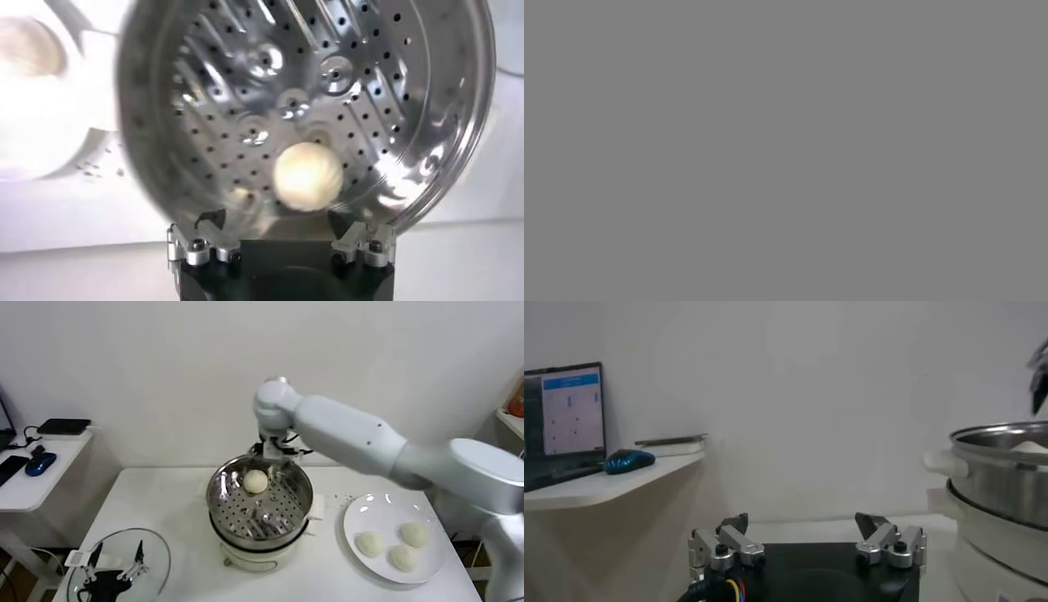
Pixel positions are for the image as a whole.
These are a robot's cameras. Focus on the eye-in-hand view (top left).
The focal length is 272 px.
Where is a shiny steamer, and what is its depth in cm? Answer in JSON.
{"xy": [426, 98], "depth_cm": 27.7}
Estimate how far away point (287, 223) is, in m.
0.32
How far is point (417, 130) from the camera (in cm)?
28.9
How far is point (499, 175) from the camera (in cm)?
51.4
